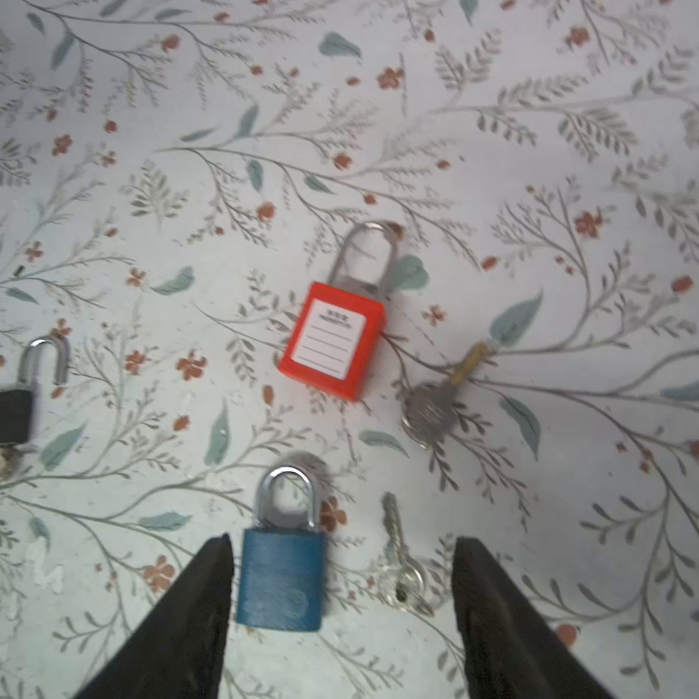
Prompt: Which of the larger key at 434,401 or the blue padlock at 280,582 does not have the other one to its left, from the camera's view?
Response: The blue padlock

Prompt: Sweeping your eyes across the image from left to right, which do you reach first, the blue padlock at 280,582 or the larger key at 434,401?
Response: The blue padlock

